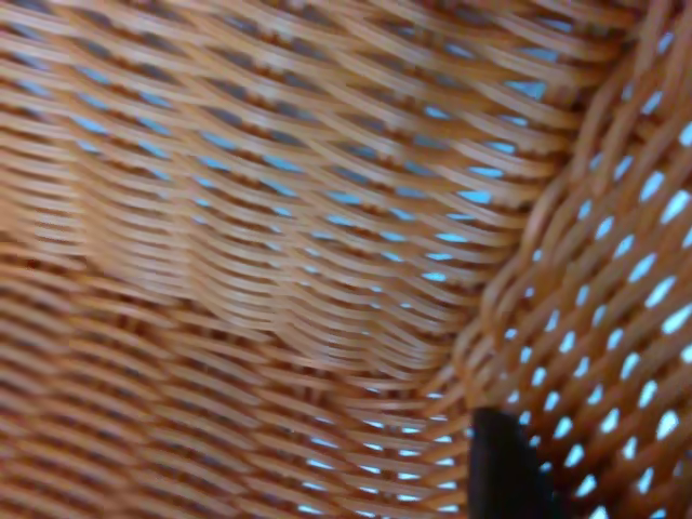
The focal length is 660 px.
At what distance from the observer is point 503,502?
3.58 inches

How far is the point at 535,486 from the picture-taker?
94 millimetres

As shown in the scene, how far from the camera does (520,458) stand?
10.1cm

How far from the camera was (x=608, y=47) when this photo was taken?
4.79 inches

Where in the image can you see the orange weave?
(270, 216)

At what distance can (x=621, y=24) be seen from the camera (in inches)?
4.62
